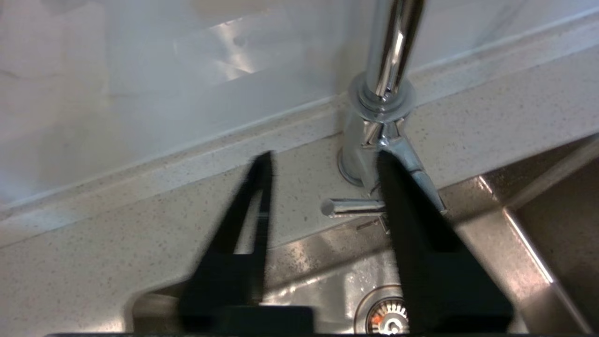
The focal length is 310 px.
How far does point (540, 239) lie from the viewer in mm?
424

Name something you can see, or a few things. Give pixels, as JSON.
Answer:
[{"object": "faucet", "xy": [390, 70]}]

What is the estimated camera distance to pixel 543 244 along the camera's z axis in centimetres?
42.2
